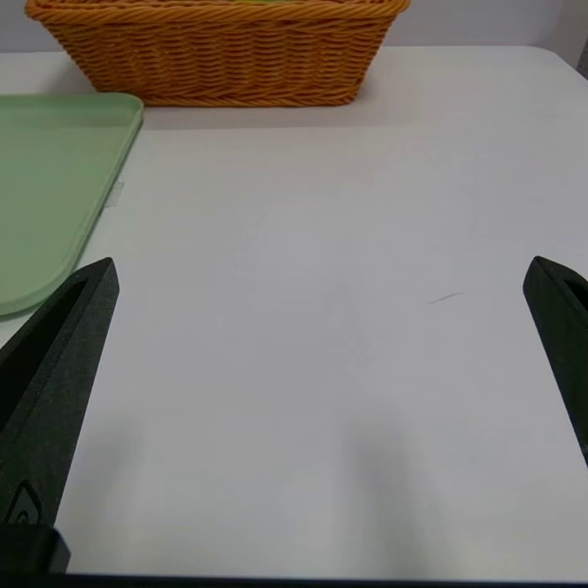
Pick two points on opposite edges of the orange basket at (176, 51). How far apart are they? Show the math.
Physical span ≈ 24.4 cm
Edge pixels: (68, 53), (376, 53)
Span in the image = 376 - 68 = 308 px
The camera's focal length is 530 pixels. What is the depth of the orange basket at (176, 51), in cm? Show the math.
Distance from the camera = focal length · physical span / span in the image = 530 · 24.4 / 308 = 42.0 cm
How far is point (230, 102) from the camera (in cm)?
45.0
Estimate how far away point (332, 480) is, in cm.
19.5
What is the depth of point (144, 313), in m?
0.263
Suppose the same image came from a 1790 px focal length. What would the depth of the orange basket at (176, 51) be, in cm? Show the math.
Distance from the camera = focal length · physical span / span in the image = 1790 · 24.4 / 308 = 141.8 cm
